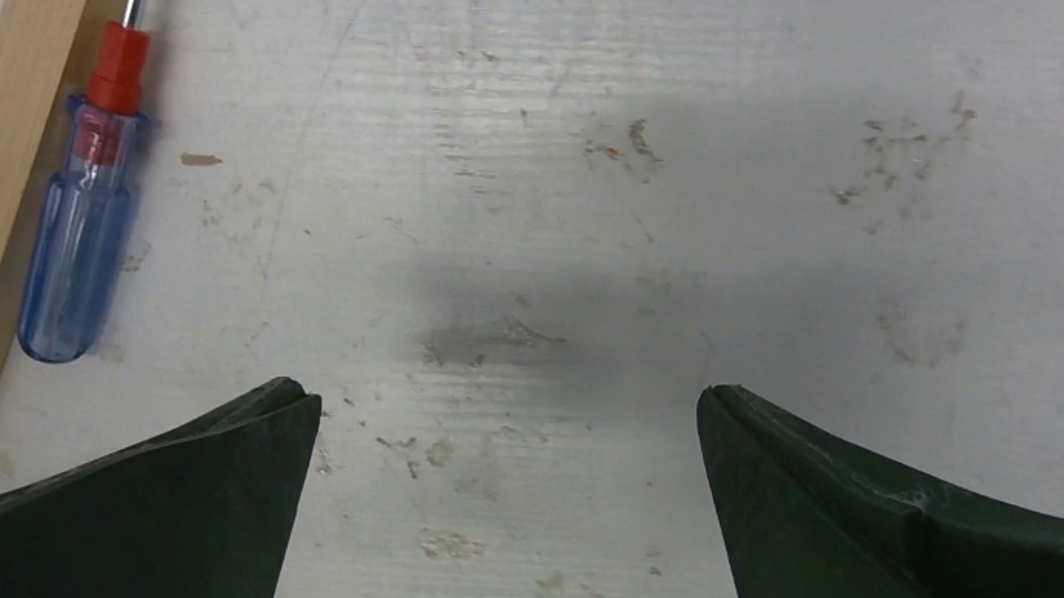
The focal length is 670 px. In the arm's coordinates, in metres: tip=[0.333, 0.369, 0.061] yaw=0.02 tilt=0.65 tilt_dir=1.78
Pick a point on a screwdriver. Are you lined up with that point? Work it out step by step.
Screwdriver: at (89, 197)
Spot straight below the gripper: (530, 337)
Error right in the picture ≈ -0.123 m
Error up in the picture ≈ 0.040 m
Picture right, in the arm's axes = (cos(yaw), sin(yaw)) = (cos(0.02), sin(0.02)) = (1.000, 0.020)
Picture up, in the arm's axes = (-sin(yaw), cos(yaw)) = (-0.020, 1.000)
Move = error right · picture right + error up · picture up = -0.123 · (1.000, 0.020) + 0.040 · (-0.020, 1.000) = (-0.124, 0.038) m
New position = tip + move = (0.333, 0.369) + (-0.124, 0.038) = (0.209, 0.407) m
Distance to move = √((-0.124)² + 0.038²) = 0.130 m
Lined up (within 0.02 m)? 0.130 ≥ 0.02, so no
